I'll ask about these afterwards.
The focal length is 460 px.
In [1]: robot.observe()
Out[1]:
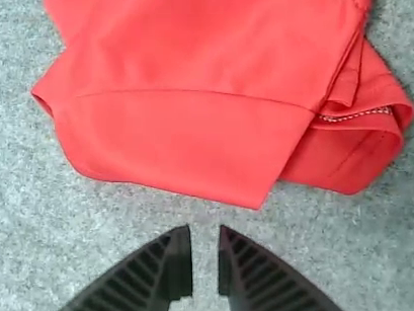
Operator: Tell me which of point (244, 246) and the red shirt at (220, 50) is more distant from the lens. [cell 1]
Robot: the red shirt at (220, 50)
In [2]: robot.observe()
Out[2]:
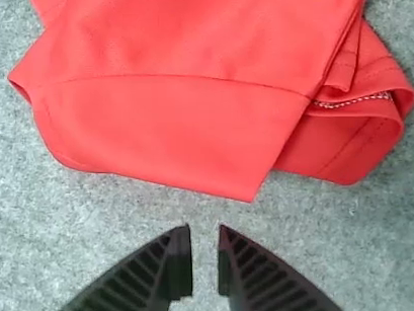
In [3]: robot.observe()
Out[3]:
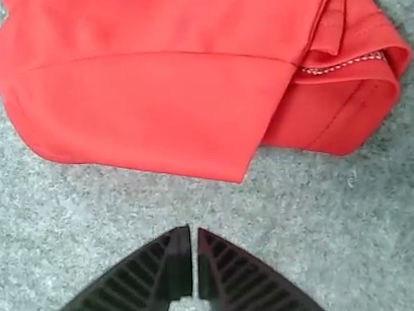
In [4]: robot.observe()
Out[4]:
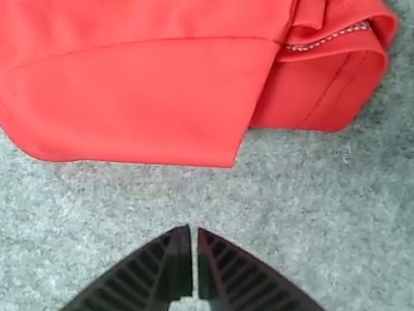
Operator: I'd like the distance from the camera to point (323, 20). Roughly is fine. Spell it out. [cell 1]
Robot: twenty-one centimetres
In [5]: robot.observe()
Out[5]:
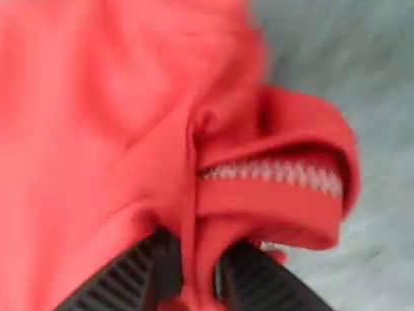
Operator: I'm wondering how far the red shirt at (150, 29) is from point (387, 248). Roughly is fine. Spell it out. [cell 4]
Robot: fourteen centimetres
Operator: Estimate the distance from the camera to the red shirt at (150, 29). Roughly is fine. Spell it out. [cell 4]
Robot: nineteen centimetres
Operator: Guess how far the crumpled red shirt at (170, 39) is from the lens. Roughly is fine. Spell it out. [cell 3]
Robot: twenty centimetres
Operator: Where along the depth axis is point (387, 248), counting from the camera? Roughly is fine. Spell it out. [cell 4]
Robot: twenty centimetres
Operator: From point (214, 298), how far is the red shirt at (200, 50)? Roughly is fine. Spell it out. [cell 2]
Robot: twelve centimetres
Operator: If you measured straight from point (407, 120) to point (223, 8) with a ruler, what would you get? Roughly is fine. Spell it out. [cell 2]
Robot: ten centimetres
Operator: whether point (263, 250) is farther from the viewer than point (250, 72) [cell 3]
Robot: yes
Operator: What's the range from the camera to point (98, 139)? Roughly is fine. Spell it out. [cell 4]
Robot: nineteen centimetres
